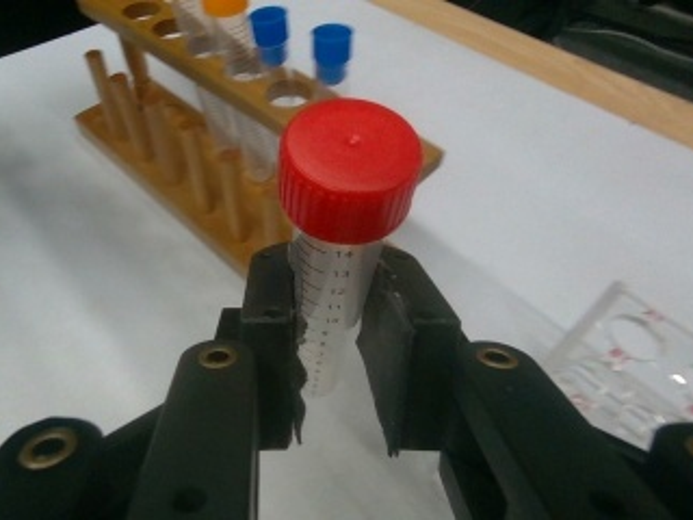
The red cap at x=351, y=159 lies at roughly 5.5 cm from the camera.
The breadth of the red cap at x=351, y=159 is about 1.6 cm.
